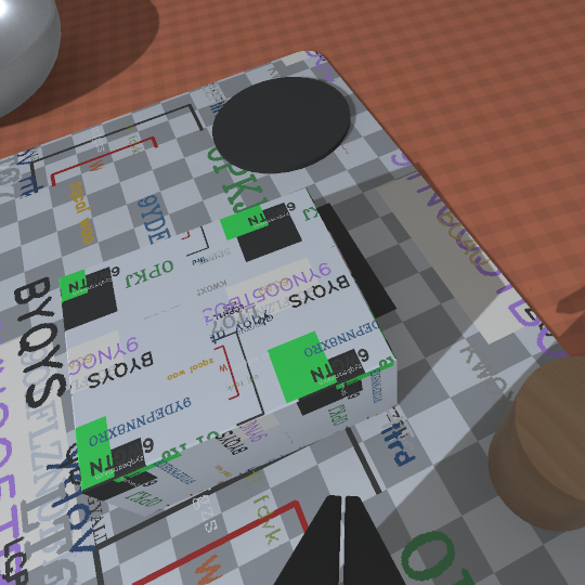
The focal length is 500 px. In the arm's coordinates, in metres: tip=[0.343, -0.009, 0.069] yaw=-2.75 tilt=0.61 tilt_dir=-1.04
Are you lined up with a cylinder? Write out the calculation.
Cylinder: pixel (581, 444)
Where the gripper would land if it went straight down: (362, 540)
Error right in the picture: about 0.079 m
Error up in the picture: about 0.026 m
Picture right, in the arm's axes = (cos(yaw), sin(yaw)) = (cos(-2.75), sin(-2.75)) = (-0.924, -0.382)
Picture up, in the arm's axes = (-sin(yaw), cos(yaw)) = (0.382, -0.924)
Move = error right * picture right + error up * picture up = 0.079 * (-0.924, -0.382) + 0.026 * (0.382, -0.924) = (-0.063, -0.054) m
Target = tip + move = (0.343, -0.009) + (-0.063, -0.054) = (0.280, -0.063) m
Distance to move = sqrt((-0.063)^2 + (-0.054)^2) = 0.083 m
Lined up (within 0.02 m)? 0.083 >= 0.02, so no
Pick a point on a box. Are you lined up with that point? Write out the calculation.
Box: pixel (218, 354)
Where the gripper would land if it went straight down: (362, 540)
Error right in the picture: about -0.058 m
Error up in the picture: about 0.063 m
Picture right, in the arm's axes = (cos(yaw), sin(yaw)) = (cos(-2.75), sin(-2.75)) = (-0.924, -0.382)
Picture up, in the arm's axes = (-sin(yaw), cos(yaw)) = (0.382, -0.924)
Move = error right * picture right + error up * picture up = -0.058 * (-0.924, -0.382) + 0.063 * (0.382, -0.924) = (0.078, -0.036) m
Target = tip + move = (0.343, -0.009) + (0.078, -0.036) = (0.421, -0.045) m
Distance to move = sqrt(0.078^2 + (-0.036)^2) = 0.086 m
Lined up (within 0.02 m)? 0.086 >= 0.02, so no
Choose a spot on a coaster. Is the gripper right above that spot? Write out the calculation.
Coaster: pixel (281, 125)
Where the gripper would land if it went straight down: (362, 540)
Error right in the picture: about -0.062 m
Error up in the picture: about 0.274 m
Picture right, in the arm's axes = (cos(yaw), sin(yaw)) = (cos(-2.75), sin(-2.75)) = (-0.924, -0.382)
Picture up, in the arm's axes = (-sin(yaw), cos(yaw)) = (0.382, -0.924)
Move = error right * picture right + error up * picture up = -0.062 * (-0.924, -0.382) + 0.274 * (0.382, -0.924) = (0.162, -0.229) m
Target = tip + move = (0.343, -0.009) + (0.162, -0.229) = (0.505, -0.238) m
Distance to move = sqrt(0.162^2 + (-0.229)^2) = 0.281 m
Lined up (within 0.02 m)? 0.281 >= 0.02, so no
